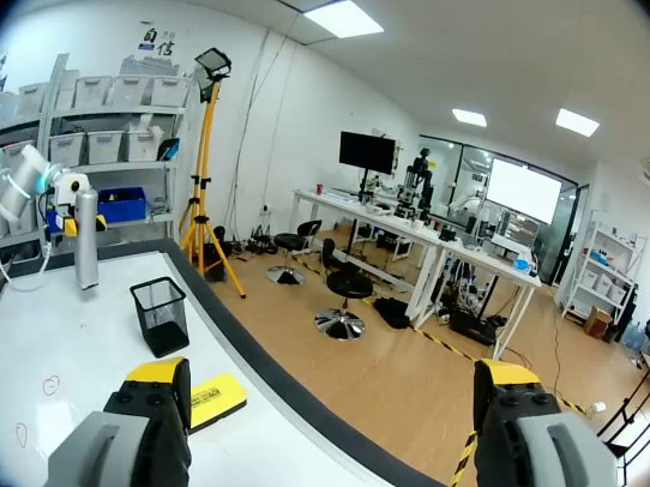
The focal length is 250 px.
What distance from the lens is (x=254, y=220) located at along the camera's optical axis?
115.88 inches

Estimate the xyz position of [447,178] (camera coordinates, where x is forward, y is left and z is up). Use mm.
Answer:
(5174, -2795, 1523)

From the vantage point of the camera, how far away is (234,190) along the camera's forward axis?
2.612 metres

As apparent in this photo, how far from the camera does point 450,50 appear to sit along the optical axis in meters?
1.951

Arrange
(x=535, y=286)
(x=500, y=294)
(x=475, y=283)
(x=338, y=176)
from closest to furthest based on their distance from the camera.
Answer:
(x=535, y=286), (x=475, y=283), (x=500, y=294), (x=338, y=176)

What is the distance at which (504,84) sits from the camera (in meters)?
2.110

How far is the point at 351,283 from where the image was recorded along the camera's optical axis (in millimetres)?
1625

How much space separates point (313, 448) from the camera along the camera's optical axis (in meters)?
0.236

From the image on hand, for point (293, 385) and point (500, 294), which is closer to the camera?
point (293, 385)

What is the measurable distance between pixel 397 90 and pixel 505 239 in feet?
10.987

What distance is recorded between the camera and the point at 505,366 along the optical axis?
0.070 m

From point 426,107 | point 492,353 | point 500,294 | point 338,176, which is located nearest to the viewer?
point 492,353

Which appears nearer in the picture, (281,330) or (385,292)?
(281,330)

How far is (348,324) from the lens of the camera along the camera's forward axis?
175.9cm

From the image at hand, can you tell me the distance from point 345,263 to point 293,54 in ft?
8.694

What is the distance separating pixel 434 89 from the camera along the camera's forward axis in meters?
3.160

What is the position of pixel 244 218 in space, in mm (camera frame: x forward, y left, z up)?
(2816, 936, 288)

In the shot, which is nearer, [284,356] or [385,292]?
[284,356]

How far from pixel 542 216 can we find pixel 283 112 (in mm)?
2879

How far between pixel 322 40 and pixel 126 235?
3053 millimetres

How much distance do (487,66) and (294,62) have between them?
2.336 metres

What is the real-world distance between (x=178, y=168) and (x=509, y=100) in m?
4.042

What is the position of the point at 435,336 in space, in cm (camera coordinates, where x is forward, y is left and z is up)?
(179.6, -89.0, -74.2)
